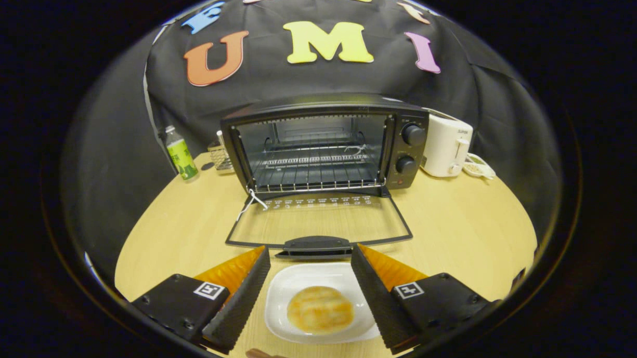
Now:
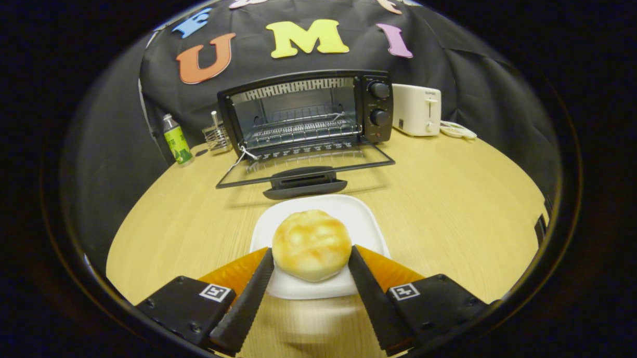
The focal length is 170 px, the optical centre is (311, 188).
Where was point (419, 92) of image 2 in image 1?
[451, 130]
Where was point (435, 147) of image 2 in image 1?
[453, 190]
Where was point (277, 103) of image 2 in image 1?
[292, 123]
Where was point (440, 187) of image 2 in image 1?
[448, 251]
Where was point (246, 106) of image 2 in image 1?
[256, 129]
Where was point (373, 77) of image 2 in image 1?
[409, 118]
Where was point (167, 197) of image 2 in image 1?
[173, 222]
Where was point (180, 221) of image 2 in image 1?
[189, 260]
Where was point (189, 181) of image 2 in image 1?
[195, 205]
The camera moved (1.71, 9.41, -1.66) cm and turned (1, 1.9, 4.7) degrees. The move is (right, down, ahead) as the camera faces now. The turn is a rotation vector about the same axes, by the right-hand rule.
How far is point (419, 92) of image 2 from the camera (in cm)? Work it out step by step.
Same point in image 1: (451, 130)
Lens distortion: too large to triangulate
Depth ≈ 26.1 cm
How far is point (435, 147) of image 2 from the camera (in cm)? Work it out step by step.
Same point in image 1: (453, 190)
Lens distortion: too large to triangulate
Depth ≈ 30.4 cm
